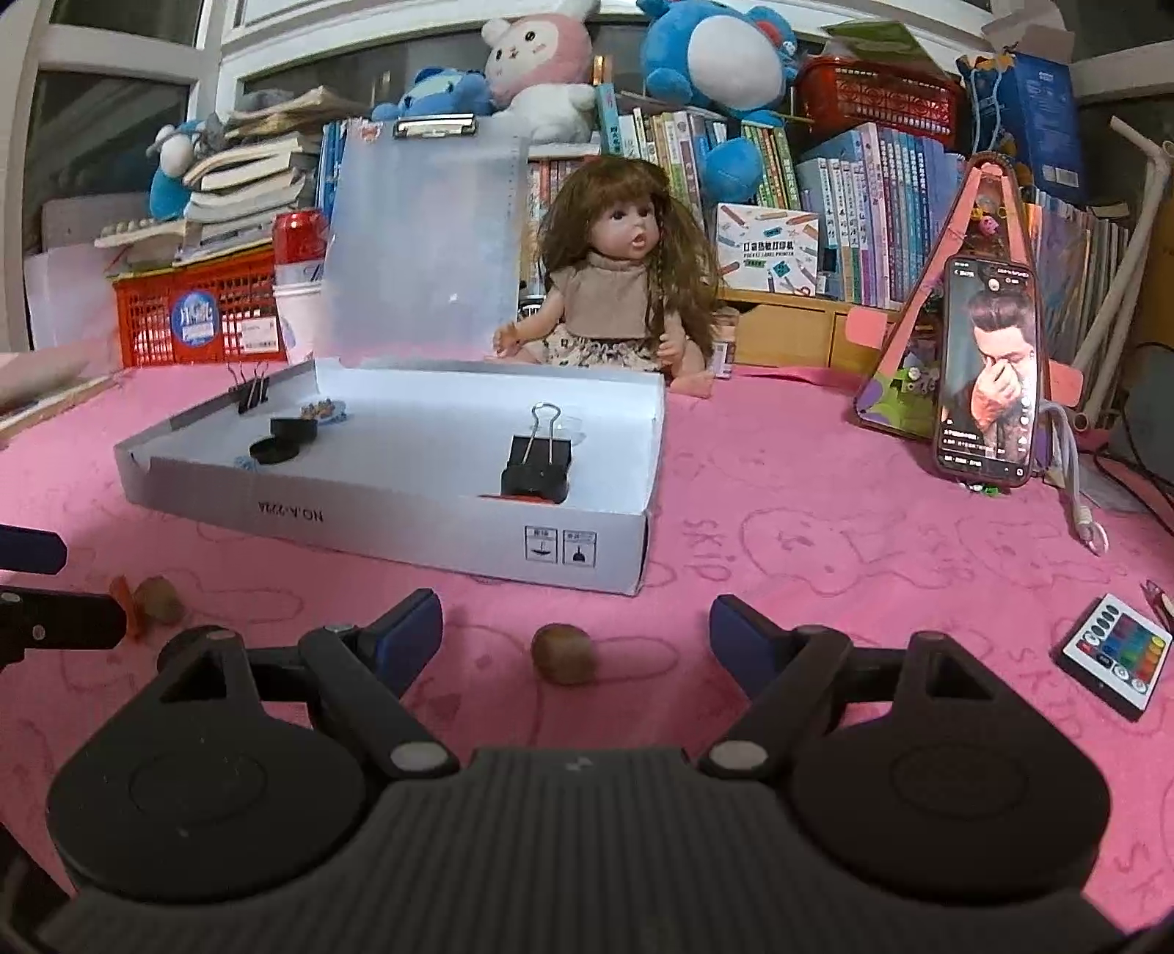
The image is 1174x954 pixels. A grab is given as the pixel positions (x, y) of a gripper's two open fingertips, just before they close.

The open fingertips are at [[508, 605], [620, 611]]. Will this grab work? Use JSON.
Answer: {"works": false, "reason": "misses"}

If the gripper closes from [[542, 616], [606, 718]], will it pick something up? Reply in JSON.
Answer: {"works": true}

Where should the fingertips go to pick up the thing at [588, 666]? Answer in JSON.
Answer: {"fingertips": [[499, 662], [626, 665]]}

